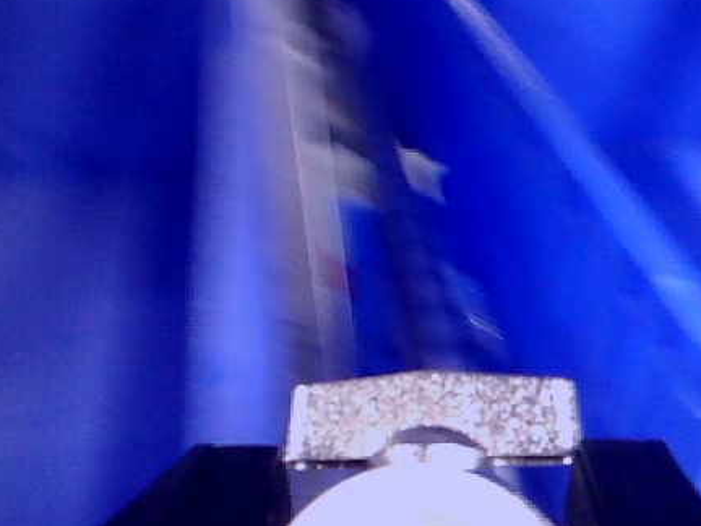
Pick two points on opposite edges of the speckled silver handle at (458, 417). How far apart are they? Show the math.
Real span: about 4.2 cm
Edges: (290, 422), (580, 415)
Span in the image = sqrt((580 - 290)^2 + (422 - 415)^2) = 290 px
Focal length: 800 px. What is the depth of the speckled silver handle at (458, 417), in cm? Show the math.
Distance from the camera = focal length * real span / span in the image = 800 * 4.2 / 290 = 11.6 cm
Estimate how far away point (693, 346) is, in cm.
25.7
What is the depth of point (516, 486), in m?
0.102
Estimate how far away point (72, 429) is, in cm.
41.0
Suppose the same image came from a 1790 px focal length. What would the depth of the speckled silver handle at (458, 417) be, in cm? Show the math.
Distance from the camera = focal length * real span / span in the image = 1790 * 4.2 / 290 = 25.9 cm
